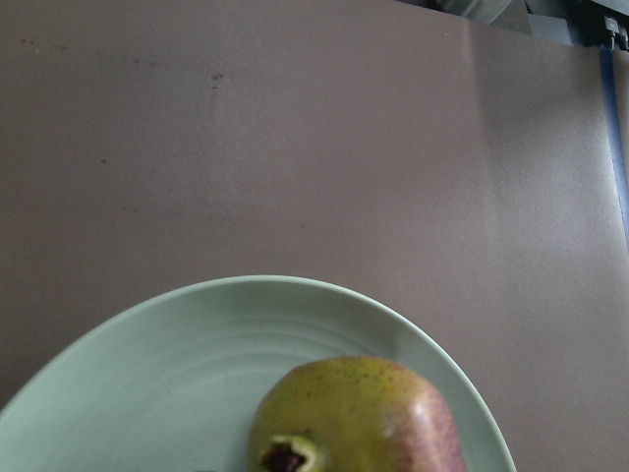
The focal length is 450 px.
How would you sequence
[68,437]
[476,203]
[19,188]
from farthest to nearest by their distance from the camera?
[476,203], [19,188], [68,437]

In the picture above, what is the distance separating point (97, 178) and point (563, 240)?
26.8 centimetres

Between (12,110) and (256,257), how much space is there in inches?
5.15

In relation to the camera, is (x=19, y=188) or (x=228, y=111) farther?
(x=228, y=111)

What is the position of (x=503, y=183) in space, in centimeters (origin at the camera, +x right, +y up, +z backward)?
(11.6, 3.2, -28.2)

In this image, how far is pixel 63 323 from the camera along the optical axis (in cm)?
19.2

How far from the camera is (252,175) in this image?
0.234 metres

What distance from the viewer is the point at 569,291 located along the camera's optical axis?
274mm

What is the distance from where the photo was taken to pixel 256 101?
24.7 centimetres

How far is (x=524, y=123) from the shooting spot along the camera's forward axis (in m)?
0.300

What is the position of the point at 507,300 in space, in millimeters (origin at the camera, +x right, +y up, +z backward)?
(110, -38, -260)

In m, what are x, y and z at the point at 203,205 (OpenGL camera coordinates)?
(-0.055, 0.014, -0.223)

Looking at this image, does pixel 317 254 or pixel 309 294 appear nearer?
pixel 309 294

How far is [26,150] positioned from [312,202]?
136 millimetres

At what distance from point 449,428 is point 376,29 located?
23.2 centimetres

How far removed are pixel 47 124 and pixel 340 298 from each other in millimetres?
158

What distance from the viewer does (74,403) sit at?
168mm

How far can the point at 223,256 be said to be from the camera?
21.9 centimetres

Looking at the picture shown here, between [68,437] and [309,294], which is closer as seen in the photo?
[68,437]

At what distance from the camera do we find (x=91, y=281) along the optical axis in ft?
0.655

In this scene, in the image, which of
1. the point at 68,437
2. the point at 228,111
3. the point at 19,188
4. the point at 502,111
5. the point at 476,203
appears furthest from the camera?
the point at 502,111

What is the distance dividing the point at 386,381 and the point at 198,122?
0.157 metres

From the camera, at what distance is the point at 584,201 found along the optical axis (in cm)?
29.7
